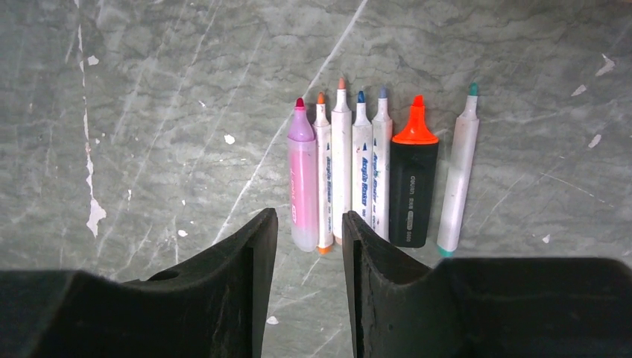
Could you estimate how much farther the spot at pixel (410, 250) is from the camera than the spot at pixel (370, 95)?
3.0 cm
Guess how far the spot at pixel (165, 279) is from the lens.
7.1 cm
Okay, how far behind the spot at pixel (463, 268) does the spot at pixel (36, 236) sit?
26.4 cm
Could you work out the distance between the spot at pixel (370, 95) and the spot at pixel (463, 268)?
17.7 cm
